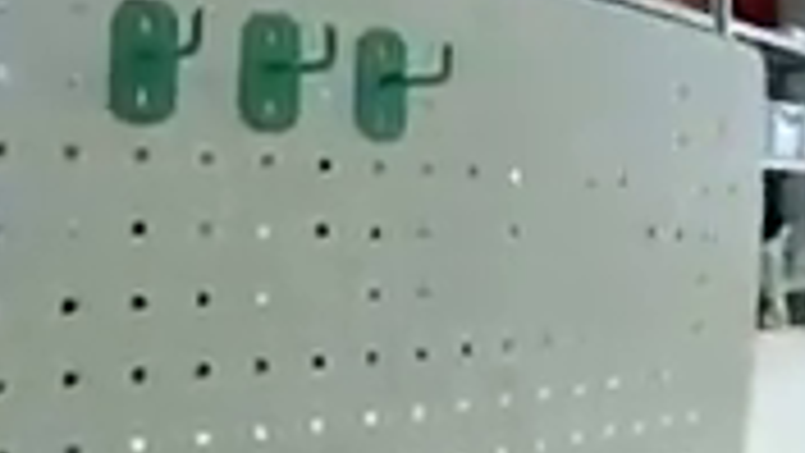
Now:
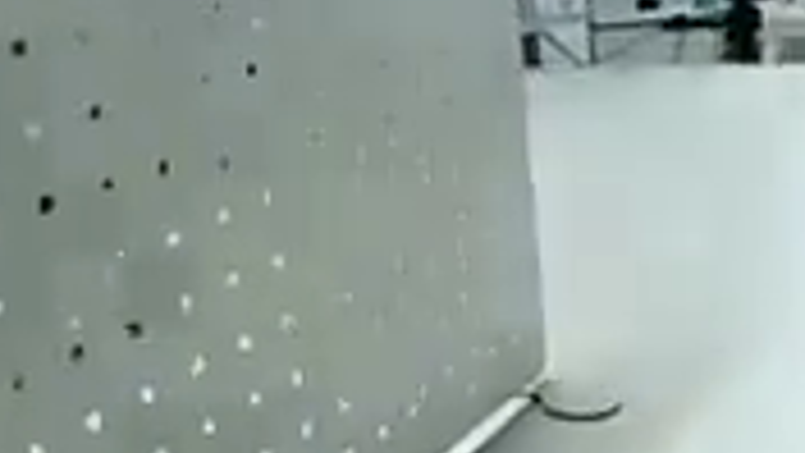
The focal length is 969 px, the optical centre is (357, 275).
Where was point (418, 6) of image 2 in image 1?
[669, 254]
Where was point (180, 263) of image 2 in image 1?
[419, 436]
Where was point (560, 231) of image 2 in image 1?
out of view
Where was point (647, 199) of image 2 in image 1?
out of view
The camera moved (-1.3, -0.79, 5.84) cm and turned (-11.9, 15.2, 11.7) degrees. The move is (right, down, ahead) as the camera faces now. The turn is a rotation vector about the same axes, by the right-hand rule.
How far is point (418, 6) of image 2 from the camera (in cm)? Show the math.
Match in image 1: (669, 254)
Lens distortion: too large to triangulate
Depth by eye ≈ 45.5 cm
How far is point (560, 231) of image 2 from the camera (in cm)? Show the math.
Match in image 1: out of view, so can't triangulate
Depth by eye ≈ 92.0 cm
